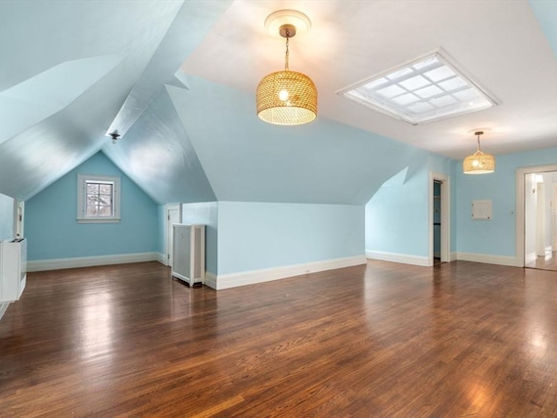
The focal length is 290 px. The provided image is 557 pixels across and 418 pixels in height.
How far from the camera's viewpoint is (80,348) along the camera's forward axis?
2618 mm

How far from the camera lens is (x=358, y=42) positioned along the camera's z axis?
7.49 ft

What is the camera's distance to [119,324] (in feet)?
10.4

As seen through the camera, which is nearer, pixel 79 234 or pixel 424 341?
pixel 424 341

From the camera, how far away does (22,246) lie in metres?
3.48

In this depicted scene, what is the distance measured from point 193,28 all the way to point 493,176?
7.12 meters

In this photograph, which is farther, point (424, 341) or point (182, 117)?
point (182, 117)

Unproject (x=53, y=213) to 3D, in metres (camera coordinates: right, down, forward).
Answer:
(-4.80, 0.11, 6.54)

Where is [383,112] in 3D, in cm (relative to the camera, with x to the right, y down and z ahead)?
(135, -125, 372)

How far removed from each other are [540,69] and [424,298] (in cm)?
289

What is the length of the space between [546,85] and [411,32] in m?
1.97

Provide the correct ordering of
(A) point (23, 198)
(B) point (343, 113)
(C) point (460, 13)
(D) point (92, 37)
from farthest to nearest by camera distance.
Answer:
(A) point (23, 198)
(B) point (343, 113)
(C) point (460, 13)
(D) point (92, 37)

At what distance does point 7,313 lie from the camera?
356 cm

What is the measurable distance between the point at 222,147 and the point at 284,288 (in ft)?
7.54

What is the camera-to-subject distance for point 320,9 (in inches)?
75.1

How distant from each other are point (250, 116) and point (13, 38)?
103 inches

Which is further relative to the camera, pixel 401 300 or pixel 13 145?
pixel 401 300

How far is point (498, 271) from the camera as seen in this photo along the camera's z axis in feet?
18.5

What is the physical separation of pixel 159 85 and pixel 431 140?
177 inches

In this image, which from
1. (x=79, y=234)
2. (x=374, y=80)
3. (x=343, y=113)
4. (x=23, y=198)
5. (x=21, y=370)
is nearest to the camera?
(x=21, y=370)

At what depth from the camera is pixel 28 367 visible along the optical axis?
232 centimetres

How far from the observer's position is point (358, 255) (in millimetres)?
6565

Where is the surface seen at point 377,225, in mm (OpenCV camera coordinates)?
(2503, 421, 7290)
